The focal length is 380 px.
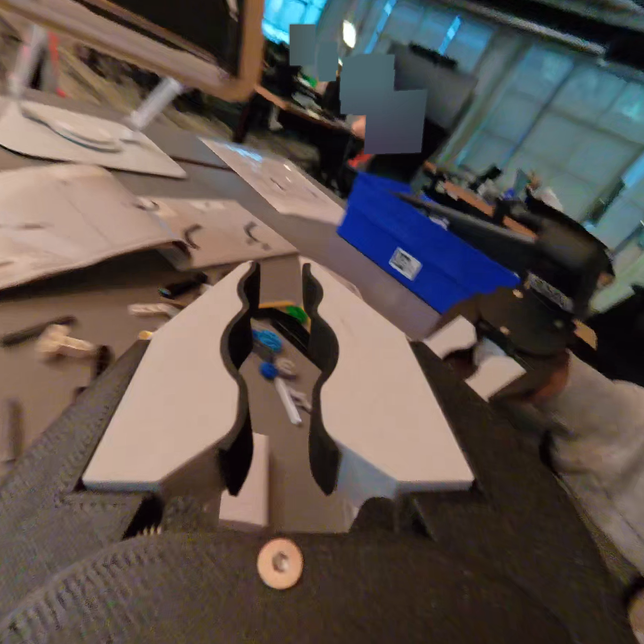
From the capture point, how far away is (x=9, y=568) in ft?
0.17

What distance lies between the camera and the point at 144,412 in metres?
0.07

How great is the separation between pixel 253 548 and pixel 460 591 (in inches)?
1.06

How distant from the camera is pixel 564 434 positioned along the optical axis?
394 millimetres

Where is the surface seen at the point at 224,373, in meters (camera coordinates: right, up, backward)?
(-0.023, -0.011, -0.084)

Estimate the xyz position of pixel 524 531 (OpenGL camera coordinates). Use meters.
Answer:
(0.030, -0.031, -0.062)

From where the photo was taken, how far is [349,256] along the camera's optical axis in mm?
583

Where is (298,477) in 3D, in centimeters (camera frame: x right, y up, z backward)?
(-1.7, -9.1, -23.0)

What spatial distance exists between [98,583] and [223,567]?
1.6 centimetres

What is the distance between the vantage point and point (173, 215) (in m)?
0.40

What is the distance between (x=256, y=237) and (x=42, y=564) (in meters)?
0.44

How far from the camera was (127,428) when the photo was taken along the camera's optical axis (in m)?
0.07

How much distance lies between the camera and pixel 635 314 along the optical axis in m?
2.20

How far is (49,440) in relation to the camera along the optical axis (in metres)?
0.07

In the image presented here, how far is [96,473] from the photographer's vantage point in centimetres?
6.2
